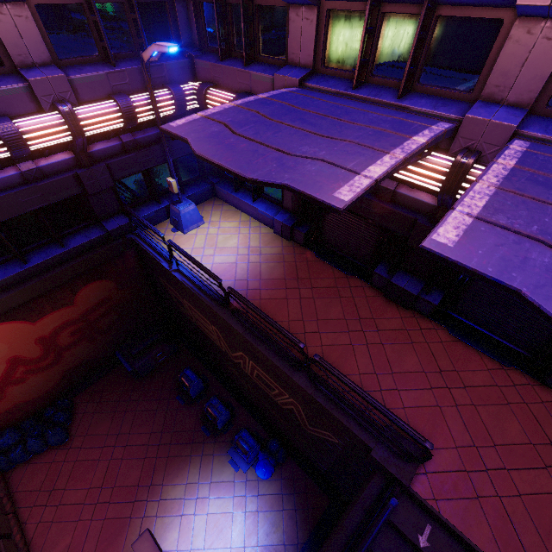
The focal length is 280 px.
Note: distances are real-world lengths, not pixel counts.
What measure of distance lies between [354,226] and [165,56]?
28.1 ft

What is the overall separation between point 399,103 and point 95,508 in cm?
1552

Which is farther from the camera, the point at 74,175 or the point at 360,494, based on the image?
the point at 74,175

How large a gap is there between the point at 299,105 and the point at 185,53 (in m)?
6.62

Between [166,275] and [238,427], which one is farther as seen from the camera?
[238,427]

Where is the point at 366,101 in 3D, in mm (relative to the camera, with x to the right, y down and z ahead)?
(2121, -4071, 6434)

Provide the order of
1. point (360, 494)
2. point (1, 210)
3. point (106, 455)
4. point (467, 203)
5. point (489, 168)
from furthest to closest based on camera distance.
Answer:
point (106, 455)
point (1, 210)
point (360, 494)
point (489, 168)
point (467, 203)

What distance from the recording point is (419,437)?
494cm

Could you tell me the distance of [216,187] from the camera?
42.7 feet

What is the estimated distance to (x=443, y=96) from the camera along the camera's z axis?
232 inches

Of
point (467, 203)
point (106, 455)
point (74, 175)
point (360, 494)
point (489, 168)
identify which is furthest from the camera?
point (106, 455)

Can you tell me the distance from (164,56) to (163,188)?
4649mm

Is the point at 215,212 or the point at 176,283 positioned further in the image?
the point at 215,212

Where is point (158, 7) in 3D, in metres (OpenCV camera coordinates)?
(-3.75, -8.56, 8.79)

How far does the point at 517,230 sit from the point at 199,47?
11.4 meters

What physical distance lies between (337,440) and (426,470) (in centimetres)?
207

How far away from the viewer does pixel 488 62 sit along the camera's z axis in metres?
5.18

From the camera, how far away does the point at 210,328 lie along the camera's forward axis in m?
10.1

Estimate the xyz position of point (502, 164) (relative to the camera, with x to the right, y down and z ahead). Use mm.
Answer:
(3307, -1631, 4031)

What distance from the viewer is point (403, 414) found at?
671 centimetres

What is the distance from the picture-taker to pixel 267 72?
8000 millimetres

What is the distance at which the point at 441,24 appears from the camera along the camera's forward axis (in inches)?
215

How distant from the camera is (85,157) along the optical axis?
8797 mm
